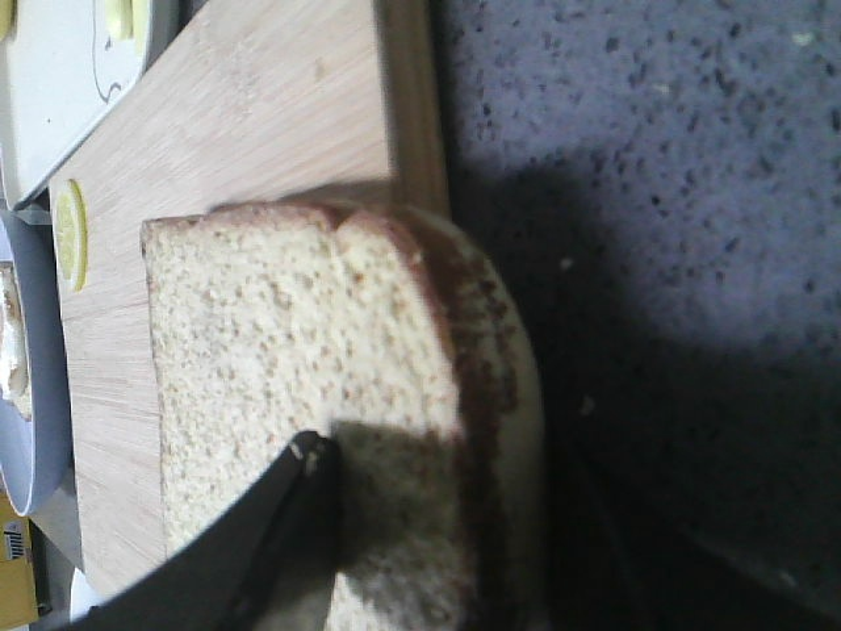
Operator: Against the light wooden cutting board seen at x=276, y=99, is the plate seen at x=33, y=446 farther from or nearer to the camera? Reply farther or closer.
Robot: farther
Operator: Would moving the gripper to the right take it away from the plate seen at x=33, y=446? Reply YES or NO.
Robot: YES
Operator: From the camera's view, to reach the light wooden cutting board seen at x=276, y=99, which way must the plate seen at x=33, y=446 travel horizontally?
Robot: right
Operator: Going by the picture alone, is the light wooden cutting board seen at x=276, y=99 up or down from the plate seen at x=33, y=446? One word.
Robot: up
